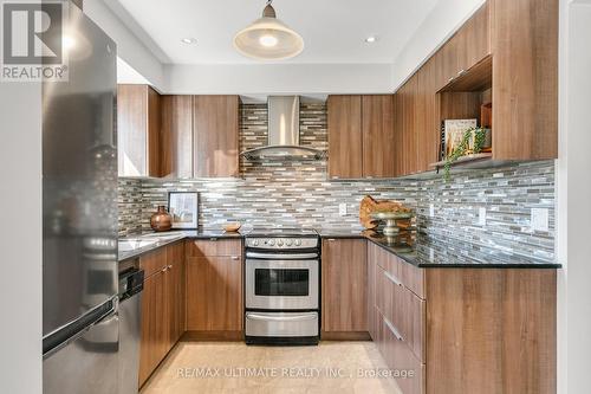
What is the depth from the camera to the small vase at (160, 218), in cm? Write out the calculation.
Opposite edges: (160, 205), (160, 231)
Physical span across the line of sight: about 27.0 cm
Span in pixels = 231 - 205 = 26 px
Focal length: about 340 px
Depth = focal length * physical span / span in pixels = 340 * 27.0 / 26 = 353.1 cm
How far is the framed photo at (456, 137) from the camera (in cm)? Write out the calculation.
Opposite edges: (447, 119), (447, 156)
Physical span across the line of sight: about 24.1 cm
Span in pixels = 156 - 119 = 37 px
Depth = focal length * physical span / span in pixels = 340 * 24.1 / 37 = 221.5 cm
